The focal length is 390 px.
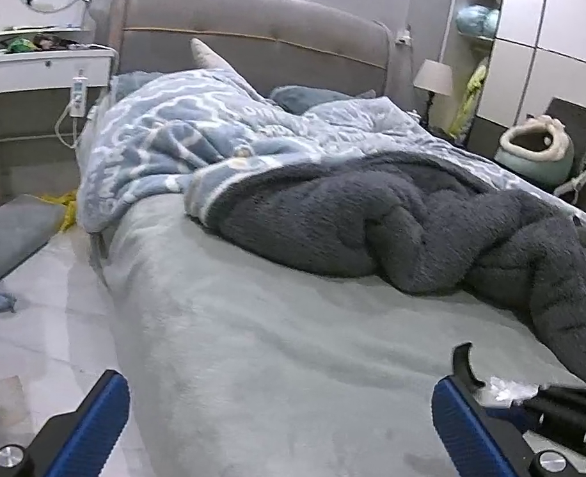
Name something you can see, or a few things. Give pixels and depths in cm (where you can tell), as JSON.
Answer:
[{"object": "white dressing table", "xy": [39, 67], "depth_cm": 111.0}, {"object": "blue patterned quilt", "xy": [180, 131], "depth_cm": 72.6}, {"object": "crumpled clear wrapper", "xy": [512, 390]}, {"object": "dark grey fleece blanket", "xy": [442, 240], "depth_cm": 50.6}]

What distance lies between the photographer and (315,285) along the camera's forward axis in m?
0.481

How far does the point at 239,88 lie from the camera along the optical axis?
1.228m

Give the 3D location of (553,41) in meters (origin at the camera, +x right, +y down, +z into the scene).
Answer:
(1.570, -1.215, 1.764)

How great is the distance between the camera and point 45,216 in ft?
4.029

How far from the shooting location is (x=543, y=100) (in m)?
1.911

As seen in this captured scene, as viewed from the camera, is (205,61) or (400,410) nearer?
(400,410)

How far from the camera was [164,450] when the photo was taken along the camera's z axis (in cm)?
40.9

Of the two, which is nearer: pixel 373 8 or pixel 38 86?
pixel 38 86

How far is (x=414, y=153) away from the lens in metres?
0.651

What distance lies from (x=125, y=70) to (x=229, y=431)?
58.98 inches

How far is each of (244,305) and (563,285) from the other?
0.416 metres

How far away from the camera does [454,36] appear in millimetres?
2413

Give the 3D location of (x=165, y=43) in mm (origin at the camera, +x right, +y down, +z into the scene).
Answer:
(-515, -816, 1426)

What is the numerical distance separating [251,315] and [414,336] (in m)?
0.186

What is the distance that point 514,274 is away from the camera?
0.476m

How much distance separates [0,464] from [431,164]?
0.693m

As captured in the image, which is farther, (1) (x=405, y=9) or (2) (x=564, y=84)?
(1) (x=405, y=9)
